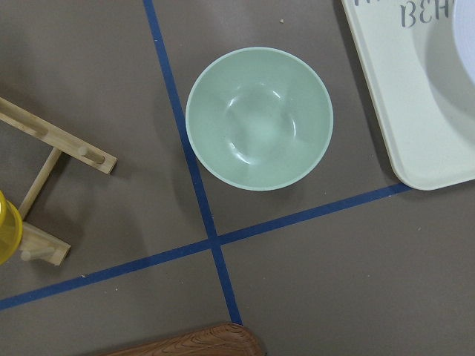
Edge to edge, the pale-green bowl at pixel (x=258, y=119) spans 13.3 centimetres.
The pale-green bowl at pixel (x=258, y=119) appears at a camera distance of 35.7 centimetres.
